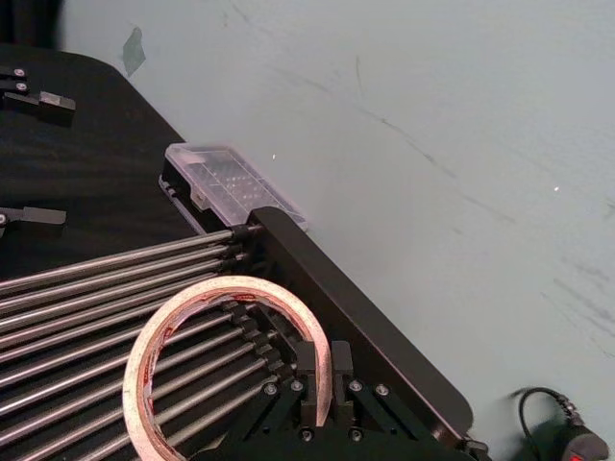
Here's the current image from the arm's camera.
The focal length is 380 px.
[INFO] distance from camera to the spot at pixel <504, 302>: 28.9 centimeters
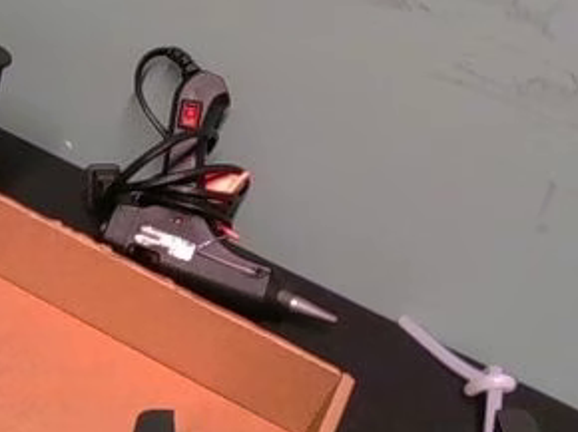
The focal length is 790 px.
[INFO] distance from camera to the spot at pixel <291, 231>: 43.3 centimeters
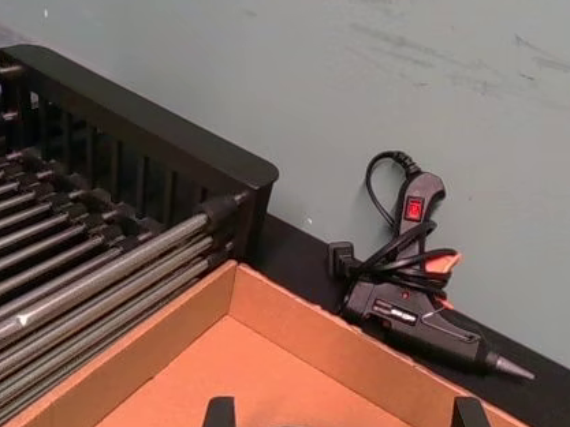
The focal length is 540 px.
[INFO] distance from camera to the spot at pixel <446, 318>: 32.0 centimeters
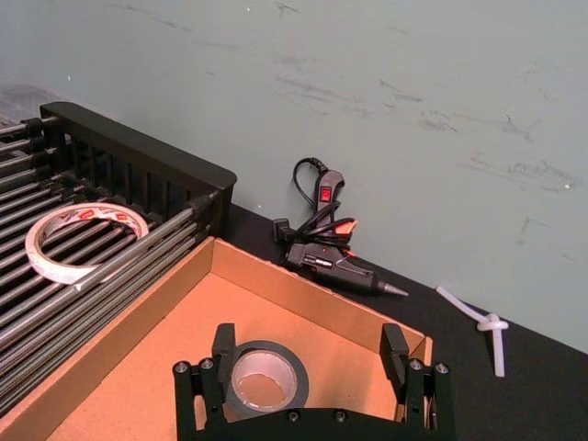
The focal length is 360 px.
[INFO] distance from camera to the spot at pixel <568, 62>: 25.8 centimeters
